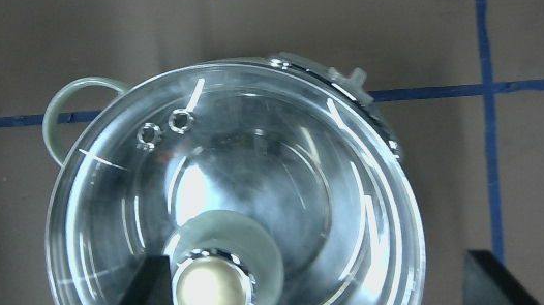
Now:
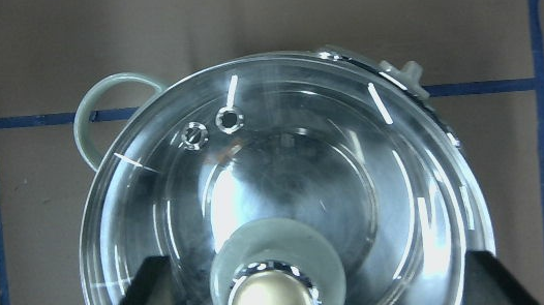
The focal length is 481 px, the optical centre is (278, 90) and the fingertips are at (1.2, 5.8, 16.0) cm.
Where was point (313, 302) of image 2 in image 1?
[249, 286]
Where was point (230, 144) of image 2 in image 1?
[187, 143]
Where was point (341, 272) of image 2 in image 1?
[279, 260]
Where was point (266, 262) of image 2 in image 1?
[209, 250]
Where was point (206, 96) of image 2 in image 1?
[163, 99]
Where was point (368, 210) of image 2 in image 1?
[322, 207]
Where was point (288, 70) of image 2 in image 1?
[237, 76]
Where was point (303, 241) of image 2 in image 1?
[245, 232]
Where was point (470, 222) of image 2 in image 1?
[405, 221]
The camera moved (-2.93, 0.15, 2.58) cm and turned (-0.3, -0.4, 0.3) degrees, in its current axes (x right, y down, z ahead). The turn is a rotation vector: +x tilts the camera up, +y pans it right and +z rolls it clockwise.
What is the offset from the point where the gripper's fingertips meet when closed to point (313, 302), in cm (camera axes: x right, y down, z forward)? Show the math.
Match in image 1: (249, 286)
Lens distortion: small
Corrected for the turn = (249, 286) rotated by (0.3, 0.4, -0.3) degrees = (253, 283)
Shift in x = 253 - 313 = -60 px
Pixels from centre = 253 - 278 = -25 px
Depth = (focal length · move right - pixels from centre · move ahead) / shift = (481 · (-2.93) - (-25) · 2.58) / (-60) = (-1409.33 - (-64.5)) / (-60) = -1344.83 / (-60) = 22.4 cm
Right of the camera = (x - centre x) · depth / focal length = (313 - 278) · 22.4 / 481 = 1.6 cm
Down from the camera = (y - centre y) · depth / focal length = (302 - 90) · 22.4 / 481 = 9.9 cm
Offset = (right, down, depth) - fingertips = (1.6, 9.9, 22.4) - (1.2, 5.8, 16.0) = (0.4, 4.1, 6.4) cm
Between the fingers? no
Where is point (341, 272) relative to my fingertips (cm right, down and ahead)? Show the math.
Match in image 1: (279, 260)
Lens distortion: small
Corrected for the turn = (279, 260) rotated by (0.3, 0.4, -0.3) degrees = (283, 257)
Shift in x = 283 - 341 = -58 px
Pixels from centre = 283 - 278 = 5 px
Depth = (focal length · move right - pixels from centre · move ahead) / shift = (481 · (-2.93) - 5 · 2.58) / (-58) = (-1409.33 - 12.9) / (-58) = -1422.23 / (-58) = 24.5 cm
Right of the camera = (x - centre x) · depth / focal length = (341 - 278) · 24.5 / 481 = 3.2 cm
Down from the camera = (y - centre y) · depth / focal length = (272 - 90) · 24.5 / 481 = 9.3 cm
Offset = (right, down, depth) - fingertips = (3.2, 9.3, 24.5) - (1.2, 5.8, 16.0) = (2.0, 3.5, 8.5) cm
Between the fingers? no
